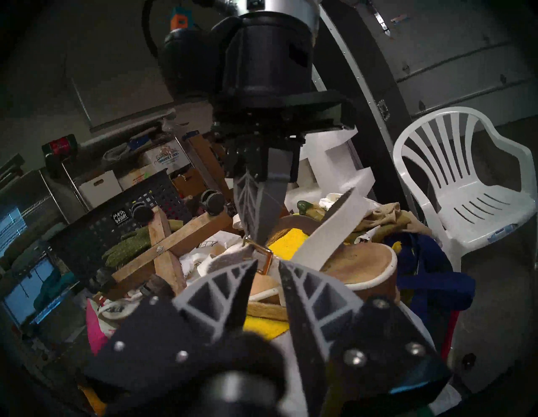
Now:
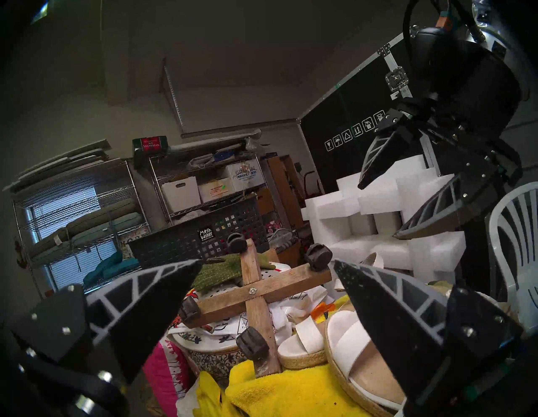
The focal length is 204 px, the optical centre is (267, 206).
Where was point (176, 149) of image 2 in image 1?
[86, 146]
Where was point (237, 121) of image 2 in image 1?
[149, 104]
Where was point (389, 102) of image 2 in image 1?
hidden
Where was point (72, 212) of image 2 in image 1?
[5, 239]
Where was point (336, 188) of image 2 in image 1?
hidden
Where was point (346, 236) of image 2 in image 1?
hidden
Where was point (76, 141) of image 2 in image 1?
out of view
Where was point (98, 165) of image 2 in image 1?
[16, 182]
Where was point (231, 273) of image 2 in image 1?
[143, 242]
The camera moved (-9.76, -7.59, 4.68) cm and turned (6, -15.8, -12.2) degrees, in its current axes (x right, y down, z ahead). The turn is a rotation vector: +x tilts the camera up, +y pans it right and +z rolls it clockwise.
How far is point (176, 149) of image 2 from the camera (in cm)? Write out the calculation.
Match in image 1: (86, 146)
Lens distortion: too large to triangulate
Depth by eye ≈ 204.9 cm
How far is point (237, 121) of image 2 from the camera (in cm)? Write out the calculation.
Match in image 1: (149, 104)
Lens distortion: too large to triangulate
Depth by eye ≈ 282.7 cm
